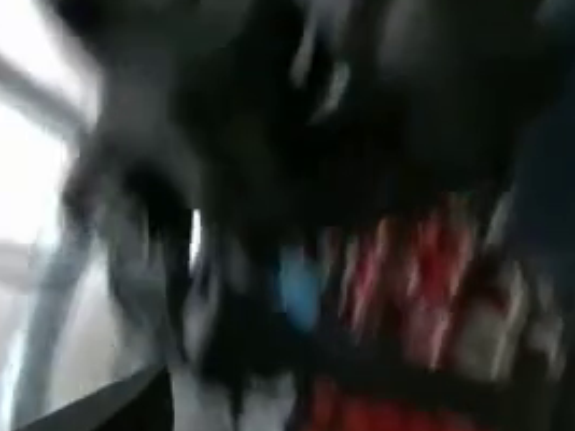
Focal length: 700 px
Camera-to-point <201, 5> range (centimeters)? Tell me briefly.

Point <201, 5> appears at a camera distance of 20.2 cm.

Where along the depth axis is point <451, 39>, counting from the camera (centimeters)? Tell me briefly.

Seen from the camera, point <451, 39> lies at a depth of 19.6 cm.

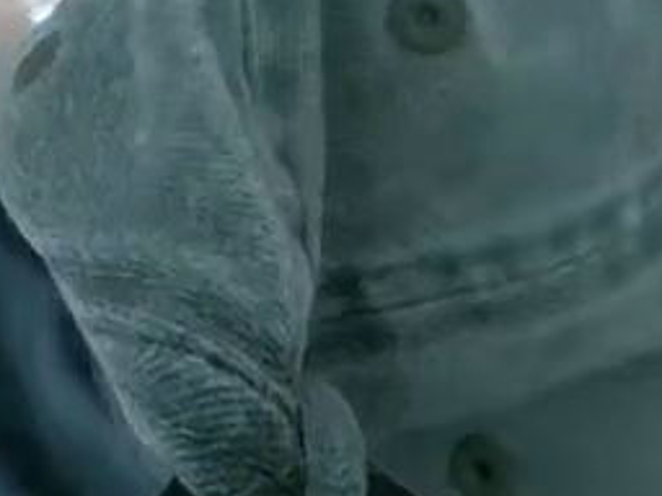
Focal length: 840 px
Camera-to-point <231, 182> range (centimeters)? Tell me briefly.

Point <231, 182> appears at a camera distance of 9.0 cm.

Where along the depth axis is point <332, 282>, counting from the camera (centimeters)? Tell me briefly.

Seen from the camera, point <332, 282> lies at a depth of 11.8 cm.

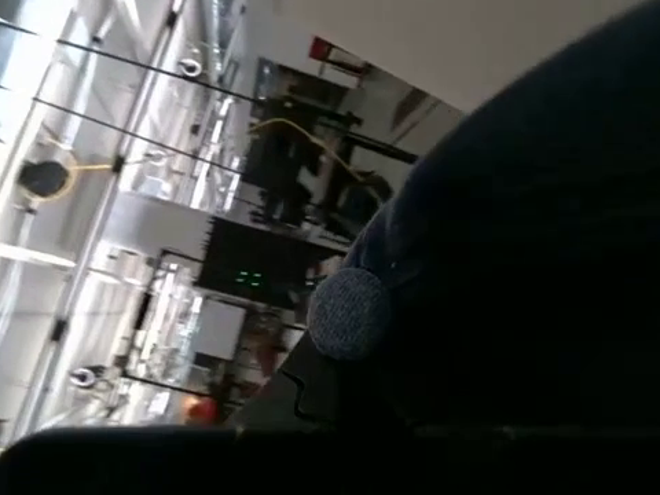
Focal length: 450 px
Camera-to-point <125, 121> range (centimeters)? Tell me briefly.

Point <125, 121> appears at a camera distance of 340.7 cm.

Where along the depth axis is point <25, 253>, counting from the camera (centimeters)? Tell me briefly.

Seen from the camera, point <25, 253> lies at a depth of 265.3 cm.

